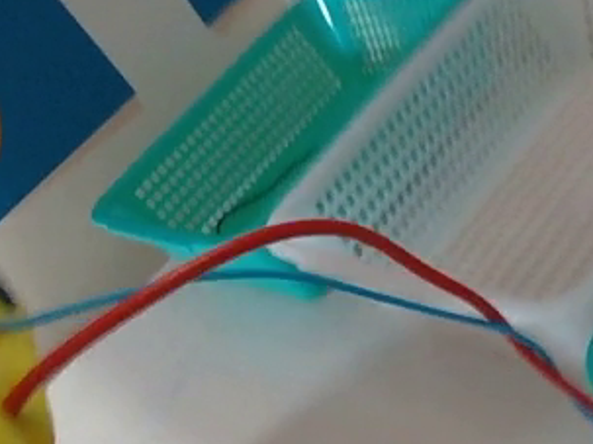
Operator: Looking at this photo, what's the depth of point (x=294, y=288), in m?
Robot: Approx. 0.606 m
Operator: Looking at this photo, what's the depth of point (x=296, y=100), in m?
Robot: Approx. 0.830 m
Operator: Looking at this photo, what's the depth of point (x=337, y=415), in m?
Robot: Approx. 0.507 m
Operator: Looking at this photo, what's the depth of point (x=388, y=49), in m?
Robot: Approx. 0.807 m
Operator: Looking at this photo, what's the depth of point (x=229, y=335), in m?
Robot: Approx. 0.651 m
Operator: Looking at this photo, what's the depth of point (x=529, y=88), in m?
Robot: Approx. 0.621 m
